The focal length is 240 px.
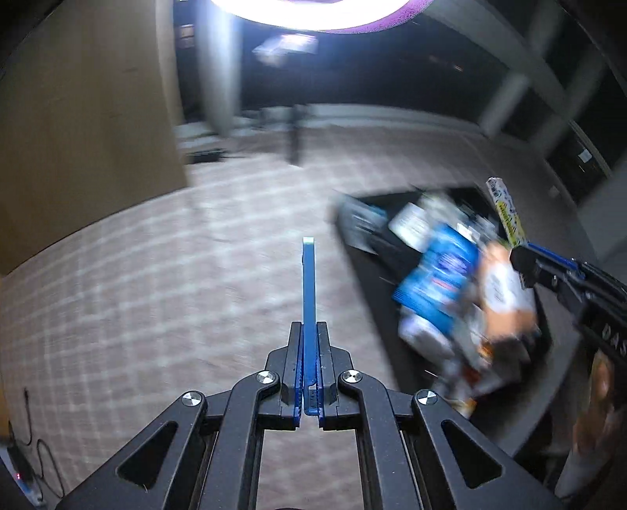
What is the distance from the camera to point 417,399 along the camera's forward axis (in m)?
0.061

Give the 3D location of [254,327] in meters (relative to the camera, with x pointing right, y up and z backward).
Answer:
(-0.062, -0.068, -0.250)

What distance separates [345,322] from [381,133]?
0.390m

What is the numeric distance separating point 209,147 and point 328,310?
0.321 m

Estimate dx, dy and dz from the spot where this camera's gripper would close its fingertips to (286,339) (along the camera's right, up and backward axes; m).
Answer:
(-0.027, -0.046, -0.119)

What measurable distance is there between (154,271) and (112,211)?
142 millimetres

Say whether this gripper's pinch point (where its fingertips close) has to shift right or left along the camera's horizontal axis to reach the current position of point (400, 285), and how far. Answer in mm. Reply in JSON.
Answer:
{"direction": "right", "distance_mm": 90}

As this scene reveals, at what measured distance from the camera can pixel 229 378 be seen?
222 mm

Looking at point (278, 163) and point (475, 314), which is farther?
point (278, 163)

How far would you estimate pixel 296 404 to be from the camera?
6.9cm

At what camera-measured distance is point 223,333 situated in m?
0.242

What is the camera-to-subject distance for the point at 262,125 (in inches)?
14.87

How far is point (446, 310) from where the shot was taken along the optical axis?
0.208 m

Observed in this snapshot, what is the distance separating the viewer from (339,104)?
40.3cm

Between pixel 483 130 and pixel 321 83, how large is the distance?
629 millimetres

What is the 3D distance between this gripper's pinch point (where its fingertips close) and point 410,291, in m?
0.134

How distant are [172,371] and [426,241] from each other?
317 mm

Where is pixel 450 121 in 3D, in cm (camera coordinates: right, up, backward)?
(40.2, 41.4, -52.0)

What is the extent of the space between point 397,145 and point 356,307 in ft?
1.149

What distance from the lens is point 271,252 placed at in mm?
290

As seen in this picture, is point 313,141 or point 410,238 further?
point 313,141

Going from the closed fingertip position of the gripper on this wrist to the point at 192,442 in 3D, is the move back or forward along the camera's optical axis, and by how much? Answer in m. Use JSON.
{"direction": "back", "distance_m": 0.085}

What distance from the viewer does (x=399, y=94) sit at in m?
0.409

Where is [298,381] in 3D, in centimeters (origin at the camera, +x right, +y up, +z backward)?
(-0.5, -4.1, -7.8)
